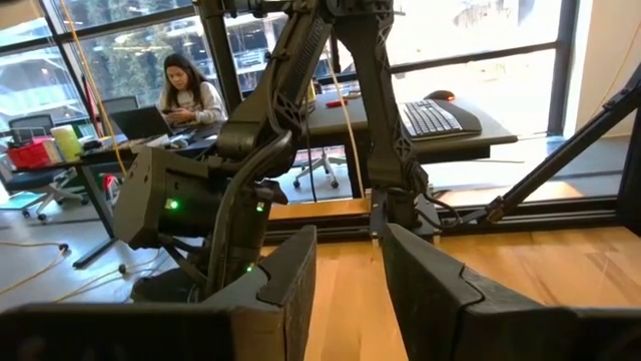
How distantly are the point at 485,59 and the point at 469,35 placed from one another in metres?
0.235

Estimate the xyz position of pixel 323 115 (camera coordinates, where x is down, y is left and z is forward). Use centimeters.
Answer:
(-19.3, 0.2, 93.1)

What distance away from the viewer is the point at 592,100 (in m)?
2.448

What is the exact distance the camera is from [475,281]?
0.222ft

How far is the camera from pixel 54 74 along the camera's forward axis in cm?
301.5

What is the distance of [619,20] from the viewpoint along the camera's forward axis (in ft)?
7.323

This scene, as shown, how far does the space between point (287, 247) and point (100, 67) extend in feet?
11.831

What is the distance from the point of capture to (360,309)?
1.483 ft

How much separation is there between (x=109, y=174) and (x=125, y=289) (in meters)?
1.617

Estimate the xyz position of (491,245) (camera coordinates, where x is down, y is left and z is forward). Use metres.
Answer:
(0.101, -0.273, 0.526)

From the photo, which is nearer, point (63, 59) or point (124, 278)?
point (124, 278)

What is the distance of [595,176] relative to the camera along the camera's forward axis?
2.077m

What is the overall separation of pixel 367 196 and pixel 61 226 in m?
3.207

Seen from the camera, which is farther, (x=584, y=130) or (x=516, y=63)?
(x=516, y=63)

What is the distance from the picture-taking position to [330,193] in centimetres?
250.7

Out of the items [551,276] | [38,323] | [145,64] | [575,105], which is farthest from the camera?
[145,64]

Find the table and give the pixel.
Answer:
(198, 143)

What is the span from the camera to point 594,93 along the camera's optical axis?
7.972 ft
